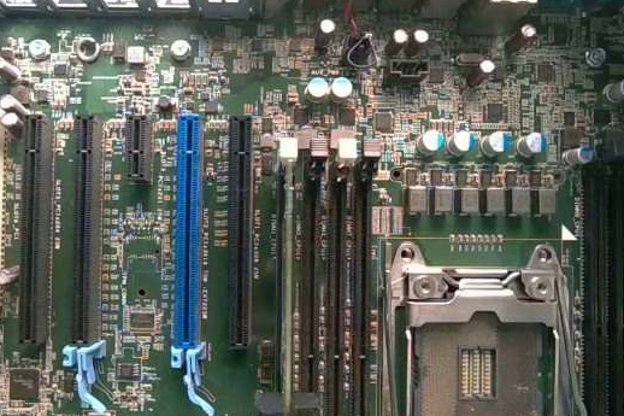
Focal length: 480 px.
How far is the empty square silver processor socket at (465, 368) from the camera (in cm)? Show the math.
True size ~ 6.9 cm
Opposite edges: (386, 367), (561, 370)
Size in pixels = sqrt((561 - 386)**2 + (370 - 367)**2) = 175 px
Depth = focal length * true size / size in pixels = 480 * 6.9 / 175 = 18.9 cm
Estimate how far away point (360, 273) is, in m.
0.19
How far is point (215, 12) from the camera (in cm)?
19.1
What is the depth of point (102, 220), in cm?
19.4
